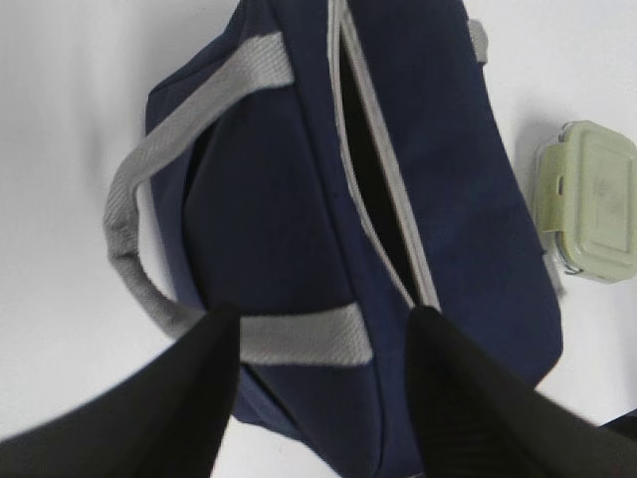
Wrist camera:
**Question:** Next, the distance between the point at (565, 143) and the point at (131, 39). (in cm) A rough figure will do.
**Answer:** The Euclidean distance from the point at (565, 143) to the point at (131, 39) measures 36 cm.

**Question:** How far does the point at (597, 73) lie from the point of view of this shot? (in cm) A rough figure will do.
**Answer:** The camera sees the point at (597, 73) at a depth of 50 cm.

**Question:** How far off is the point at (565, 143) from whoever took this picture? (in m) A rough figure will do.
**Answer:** Seen from the camera, the point at (565, 143) lies at a depth of 0.43 m.

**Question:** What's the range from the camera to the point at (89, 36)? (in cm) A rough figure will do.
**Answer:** From where the picture was taken, the point at (89, 36) is about 33 cm away.

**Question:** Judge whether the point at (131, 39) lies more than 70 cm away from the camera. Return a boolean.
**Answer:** False

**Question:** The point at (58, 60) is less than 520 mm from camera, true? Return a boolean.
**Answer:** True

